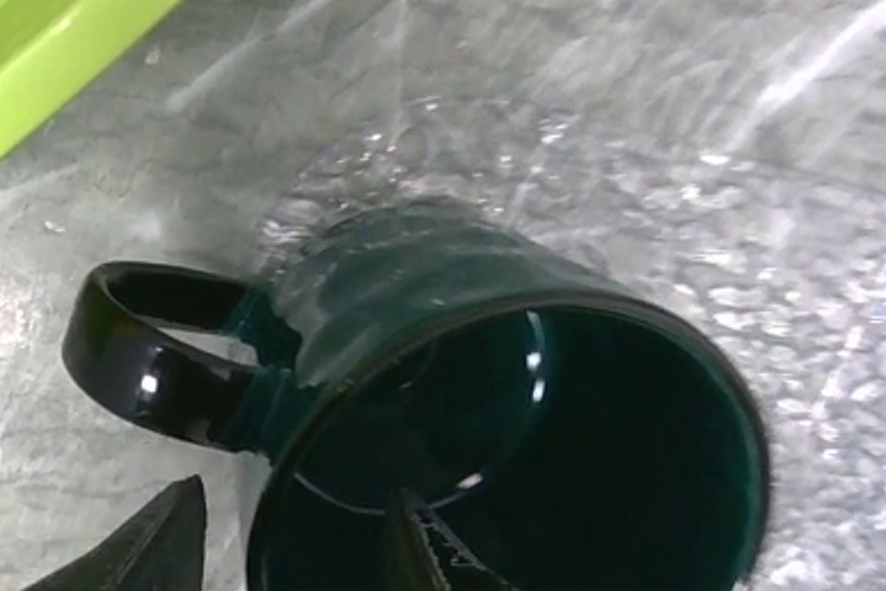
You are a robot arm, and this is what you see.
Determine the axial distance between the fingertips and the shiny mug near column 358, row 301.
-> 0.9 in
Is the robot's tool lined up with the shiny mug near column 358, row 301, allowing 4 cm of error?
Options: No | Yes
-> Yes
